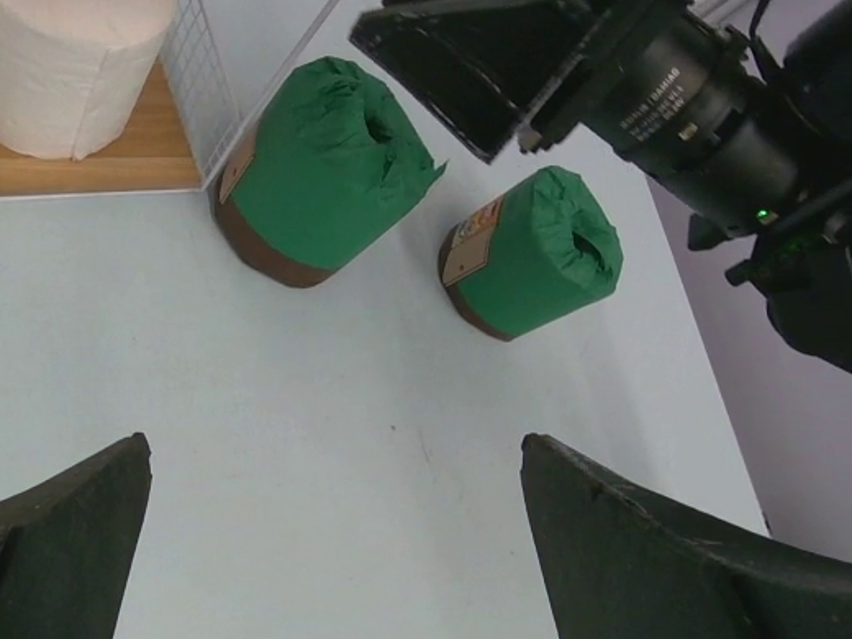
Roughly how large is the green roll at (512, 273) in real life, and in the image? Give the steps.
Real span ≈ 14.1 cm
Edges: (459, 309), (604, 213)
Apparent span = √((604 − 459)² + (309 − 213)²) = 174 px
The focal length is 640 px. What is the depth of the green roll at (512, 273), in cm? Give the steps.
Depth = focal length × real span ÷ apparent span = 640 × 14.1 ÷ 174 = 51.9 cm
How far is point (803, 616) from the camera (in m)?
0.059
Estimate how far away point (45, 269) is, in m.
0.381
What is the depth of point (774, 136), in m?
0.275
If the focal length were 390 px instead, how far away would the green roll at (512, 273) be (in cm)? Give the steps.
Depth = focal length × real span ÷ apparent span = 390 × 14.1 ÷ 174 = 31.6 cm
